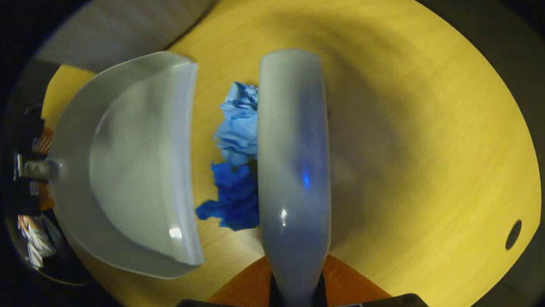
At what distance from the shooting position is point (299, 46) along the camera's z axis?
126 millimetres

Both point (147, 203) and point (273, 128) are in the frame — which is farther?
point (147, 203)

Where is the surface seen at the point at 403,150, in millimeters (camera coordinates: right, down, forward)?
(87, -5, 112)

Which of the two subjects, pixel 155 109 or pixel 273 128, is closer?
pixel 273 128

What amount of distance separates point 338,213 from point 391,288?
0.102 metres

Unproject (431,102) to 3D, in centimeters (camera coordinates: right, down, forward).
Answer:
(11.5, -4.8, 10.7)

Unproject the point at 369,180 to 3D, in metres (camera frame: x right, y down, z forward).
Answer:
(0.063, 0.019, 0.116)

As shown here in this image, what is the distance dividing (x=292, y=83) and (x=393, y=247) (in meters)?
0.143

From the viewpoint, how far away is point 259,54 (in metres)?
0.131

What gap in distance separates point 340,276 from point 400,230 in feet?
0.205

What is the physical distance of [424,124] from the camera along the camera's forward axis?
109 mm

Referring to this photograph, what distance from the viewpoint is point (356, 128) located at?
11.8cm

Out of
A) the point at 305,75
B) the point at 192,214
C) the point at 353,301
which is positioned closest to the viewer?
the point at 353,301

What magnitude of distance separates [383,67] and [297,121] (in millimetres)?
90

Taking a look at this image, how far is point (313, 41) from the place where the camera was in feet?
0.407

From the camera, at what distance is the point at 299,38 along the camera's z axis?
0.413 ft

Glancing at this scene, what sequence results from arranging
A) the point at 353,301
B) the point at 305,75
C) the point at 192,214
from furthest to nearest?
the point at 192,214 → the point at 305,75 → the point at 353,301

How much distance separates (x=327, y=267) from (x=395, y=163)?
0.088m

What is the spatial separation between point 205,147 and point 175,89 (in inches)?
2.54

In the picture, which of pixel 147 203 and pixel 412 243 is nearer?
pixel 412 243

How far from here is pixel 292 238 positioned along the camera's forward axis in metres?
0.084

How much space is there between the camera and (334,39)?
0.398 ft

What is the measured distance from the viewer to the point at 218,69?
0.447 ft
